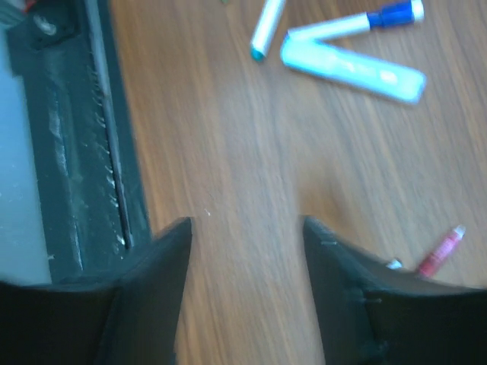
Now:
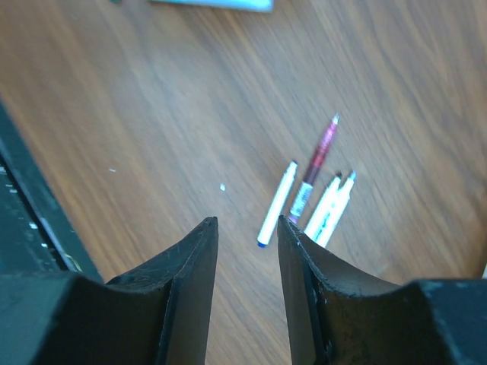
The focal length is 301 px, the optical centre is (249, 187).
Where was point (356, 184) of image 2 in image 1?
hidden
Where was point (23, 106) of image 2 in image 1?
[147, 133]
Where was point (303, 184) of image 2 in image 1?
hidden
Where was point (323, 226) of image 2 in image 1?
hidden
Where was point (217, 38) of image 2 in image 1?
[348, 116]
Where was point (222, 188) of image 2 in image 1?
hidden
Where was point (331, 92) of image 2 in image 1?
[460, 200]
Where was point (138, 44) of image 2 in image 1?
[267, 103]
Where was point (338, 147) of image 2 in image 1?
[456, 264]
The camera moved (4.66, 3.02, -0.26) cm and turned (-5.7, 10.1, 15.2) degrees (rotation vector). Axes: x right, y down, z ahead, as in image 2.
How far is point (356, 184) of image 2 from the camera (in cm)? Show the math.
Match in image 1: hidden, so can't triangulate
Estimated depth ≈ 26.7 cm
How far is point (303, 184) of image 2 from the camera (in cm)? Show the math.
Match in image 1: hidden, so can't triangulate
Estimated depth ≈ 26.5 cm
